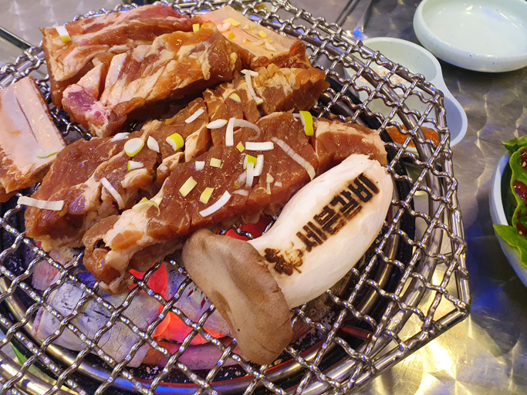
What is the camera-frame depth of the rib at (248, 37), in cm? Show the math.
Opposite edges: (200, 15), (309, 67)
Real size across the view ≈ 8.9 cm
Apparent size = √((309 − 200)² + (67 − 15)²) = 121 px
Focal length ≈ 460 px
Distance from the camera = focal length × real size ÷ apparent size = 460 × 8.9 ÷ 121 = 33.8 cm
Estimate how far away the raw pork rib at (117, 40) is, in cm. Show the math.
Opposite edges: (44, 57), (193, 23)
Real size across the view ≈ 11.0 cm
Apparent size = √((193 − 44)² + (57 − 23)²) = 153 px
Distance from the camera = focal length × real size ÷ apparent size = 460 × 11.0 ÷ 153 = 33.1 cm
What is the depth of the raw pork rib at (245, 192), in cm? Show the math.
Opposite edges: (83, 264), (369, 128)
Real size across the view ≈ 18.4 cm
Apparent size = √((369 − 83)² + (264 − 128)²) = 317 px
Distance from the camera = focal length × real size ÷ apparent size = 460 × 18.4 ÷ 317 = 26.7 cm
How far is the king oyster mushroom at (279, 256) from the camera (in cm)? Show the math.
Opposite edges: (212, 302), (391, 176)
Real size across the view ≈ 11.5 cm
Apparent size = √((391 − 212)² + (302 − 176)²) = 219 px
Distance from the camera = focal length × real size ÷ apparent size = 460 × 11.5 ÷ 219 = 24.2 cm
